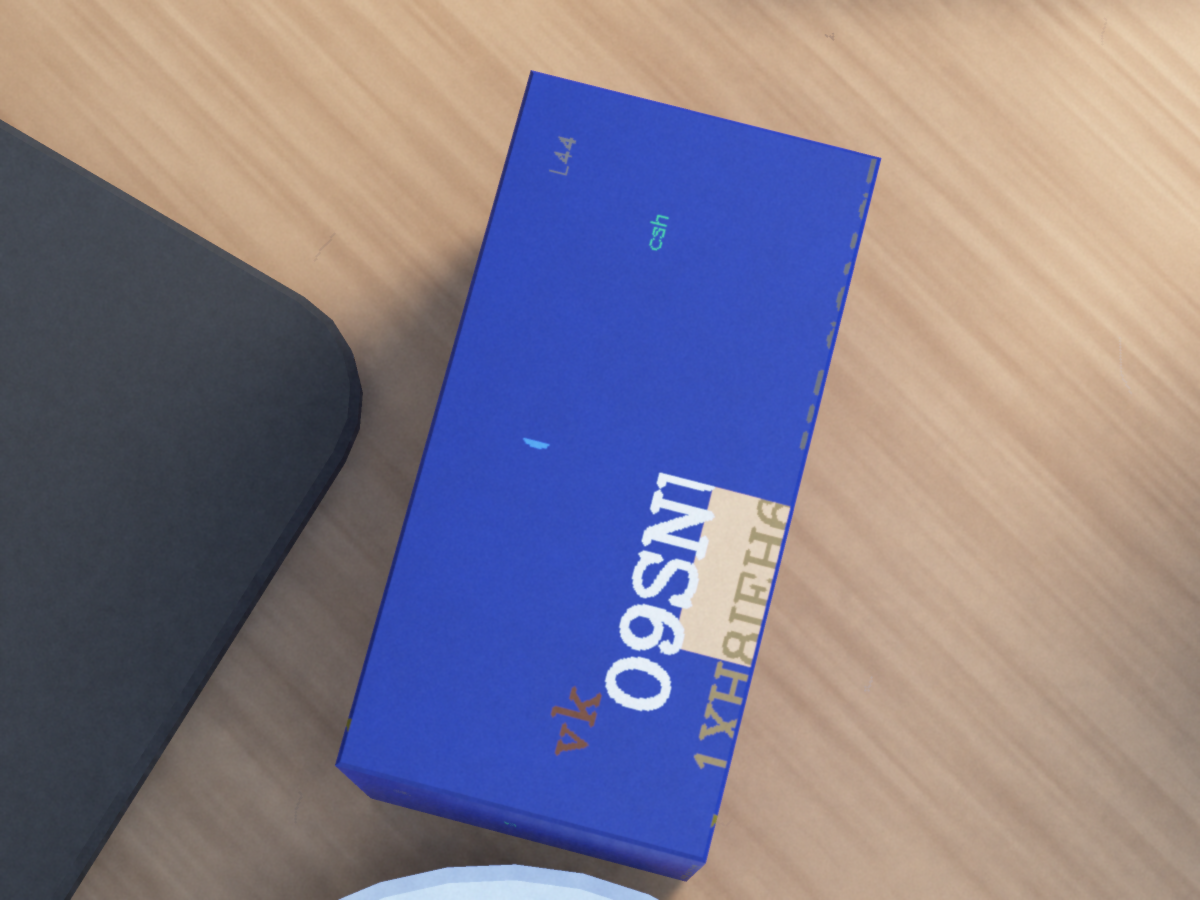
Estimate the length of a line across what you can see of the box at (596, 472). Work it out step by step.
Physical span: about 6.7 cm
Edge pixels: (429, 430), (790, 521)
Apparent span = sqrt((790 - 429)^2 + (521 - 430)^2) = 372 px
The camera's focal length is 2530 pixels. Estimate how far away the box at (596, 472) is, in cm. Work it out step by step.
Distance from the camera = focal length * physical span / apparent span = 2530 * 6.7 / 372 = 45.6 cm
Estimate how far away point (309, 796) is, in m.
0.53
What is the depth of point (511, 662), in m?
0.45
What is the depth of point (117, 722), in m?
0.52
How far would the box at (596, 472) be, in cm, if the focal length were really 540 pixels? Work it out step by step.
Distance from the camera = focal length * physical span / apparent span = 540 * 6.7 / 372 = 9.7 cm
